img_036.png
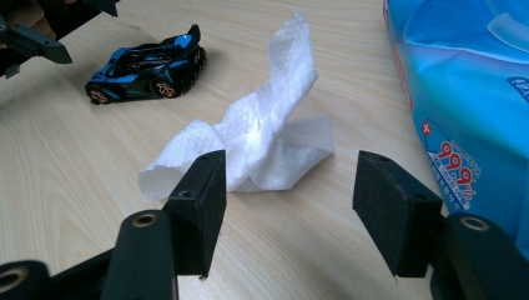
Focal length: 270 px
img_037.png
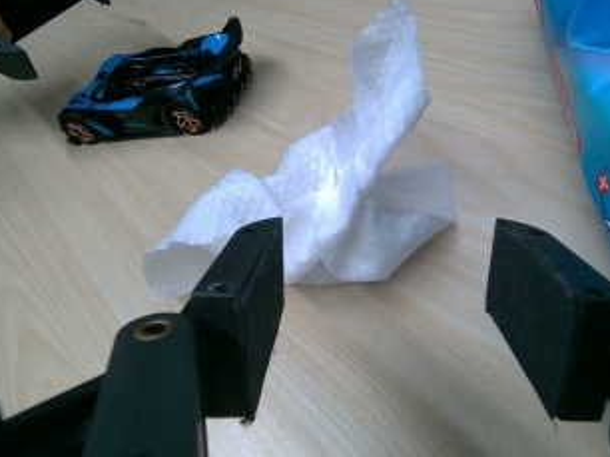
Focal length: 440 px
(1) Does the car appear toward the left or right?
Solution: left
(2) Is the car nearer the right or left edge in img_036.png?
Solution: left
